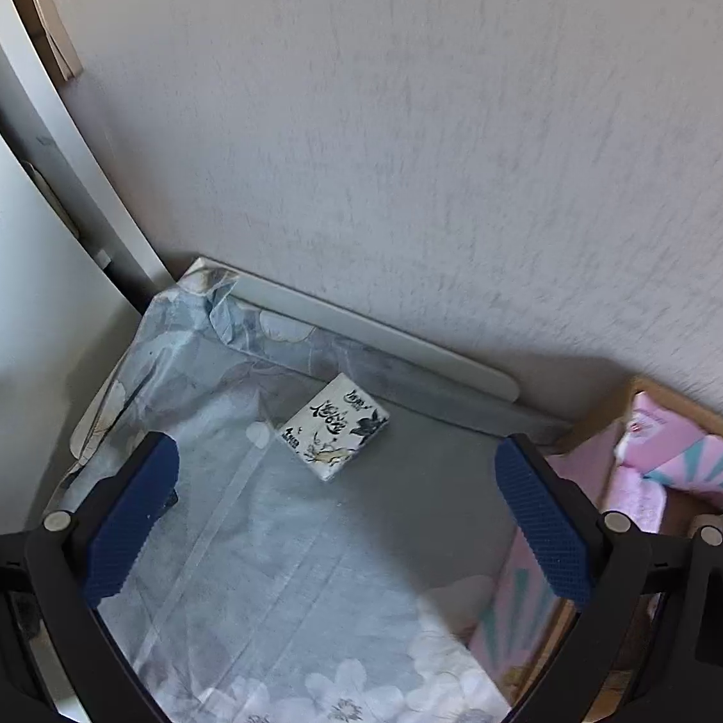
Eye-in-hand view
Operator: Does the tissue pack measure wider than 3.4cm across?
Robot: yes
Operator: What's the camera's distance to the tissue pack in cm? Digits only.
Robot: 25.6
